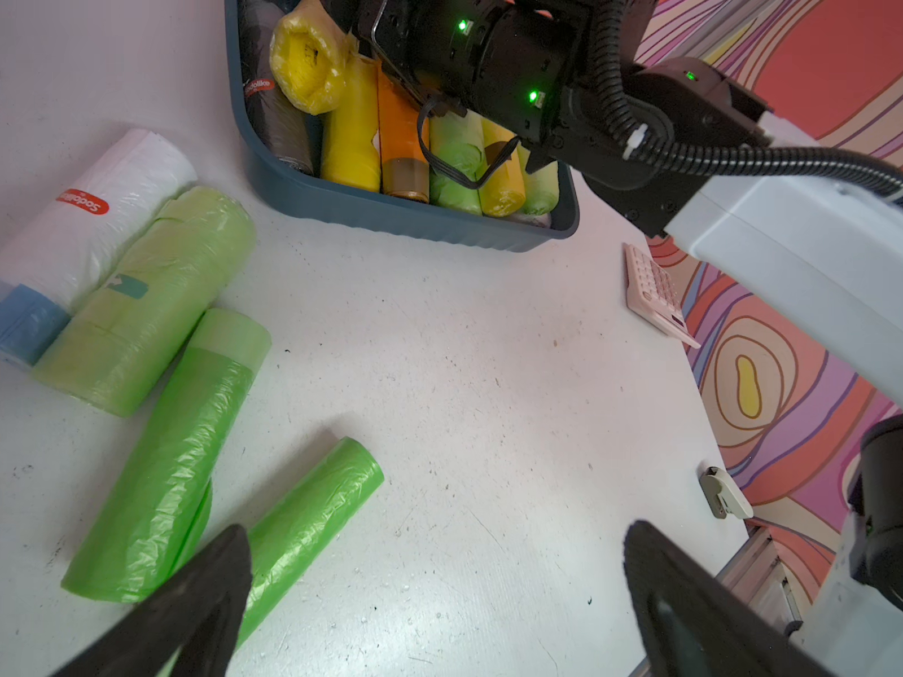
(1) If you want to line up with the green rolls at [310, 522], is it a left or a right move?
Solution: It's left for the green rolls at [310, 522].
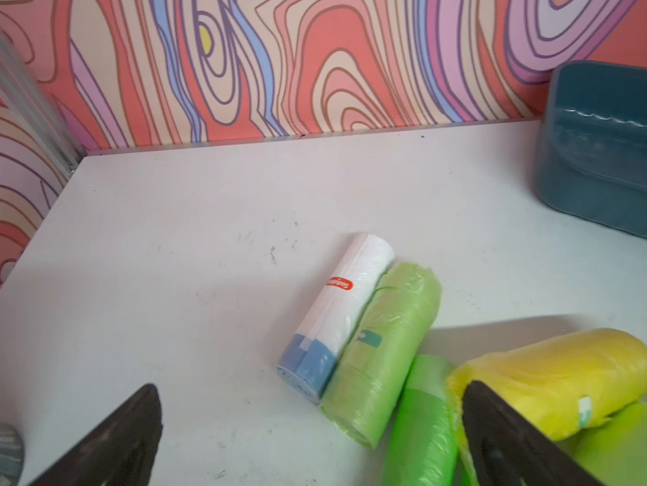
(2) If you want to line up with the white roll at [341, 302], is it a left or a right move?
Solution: It's right for the white roll at [341, 302].
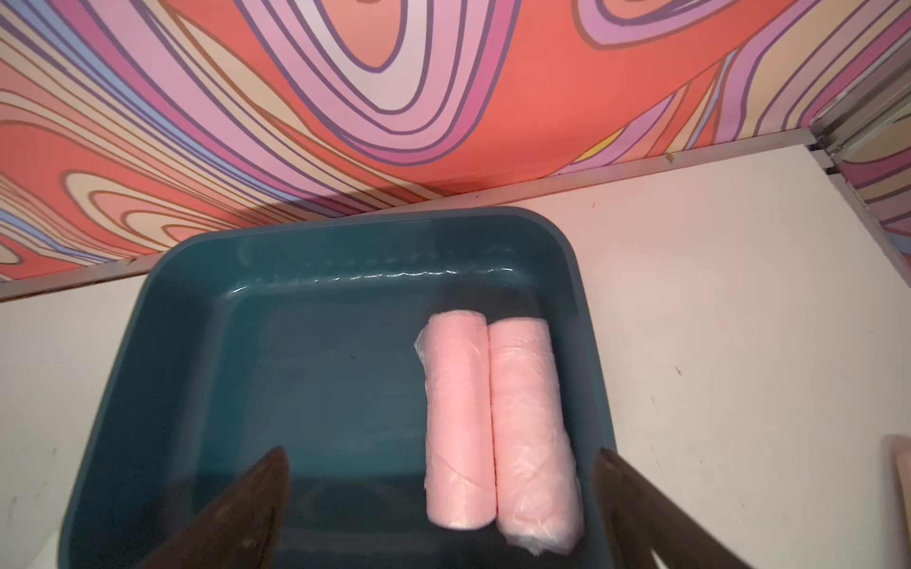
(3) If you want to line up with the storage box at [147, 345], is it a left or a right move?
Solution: It's left for the storage box at [147, 345].
